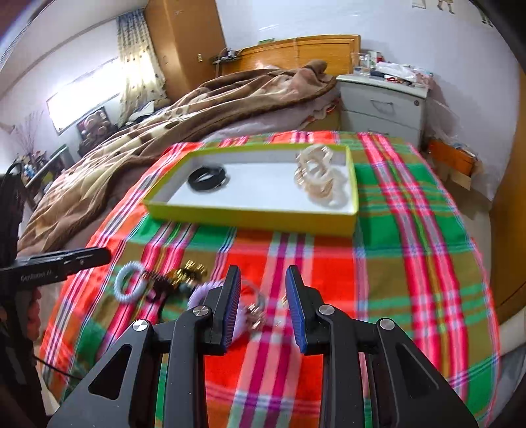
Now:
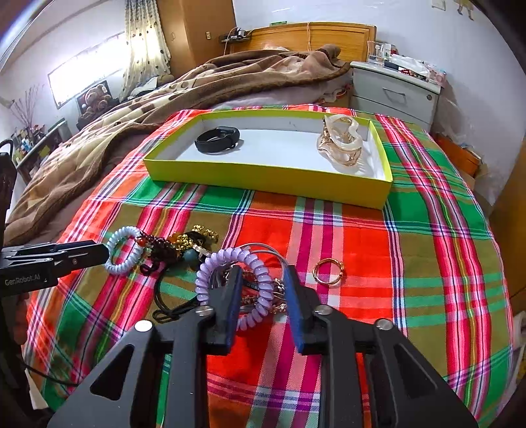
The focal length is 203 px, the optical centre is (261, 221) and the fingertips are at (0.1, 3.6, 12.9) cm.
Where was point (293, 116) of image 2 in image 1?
[275, 149]
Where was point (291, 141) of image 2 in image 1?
[272, 175]
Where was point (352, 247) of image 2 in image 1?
[319, 275]
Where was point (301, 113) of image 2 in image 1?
[283, 145]
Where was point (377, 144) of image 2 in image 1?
[350, 173]
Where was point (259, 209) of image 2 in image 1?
[241, 245]
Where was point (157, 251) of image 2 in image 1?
[158, 285]
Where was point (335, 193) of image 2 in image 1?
[306, 227]
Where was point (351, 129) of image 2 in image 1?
[325, 160]
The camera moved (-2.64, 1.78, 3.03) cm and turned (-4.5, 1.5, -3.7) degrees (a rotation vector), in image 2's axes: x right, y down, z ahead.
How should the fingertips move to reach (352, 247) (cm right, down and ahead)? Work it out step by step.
Match in image 1: (319, 275)
Lens distortion: too large to triangulate
Depth by eye: about 14.6 cm
Right of the camera: about 7.1 cm
Down from the camera: about 2.0 cm
From the fingertips = (right, down, depth) - fingertips = (7.1, 2.0, 14.6) - (0.1, 3.6, 12.9) = (7.0, -1.6, 1.7) cm
Is that point where the fingertips would close? no
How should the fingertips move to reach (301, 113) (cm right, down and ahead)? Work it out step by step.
Match in image 1: (283, 145)
Lens distortion: too large to triangulate
Depth by eye: about 25.9 cm
Right of the camera: about 5.8 cm
Down from the camera: about -15.5 cm
From the fingertips = (right, down, depth) - fingertips = (5.8, -15.5, 25.9) - (0.1, 3.6, 12.9) = (5.7, -19.1, 13.0) cm
Is that point where the fingertips would close? no
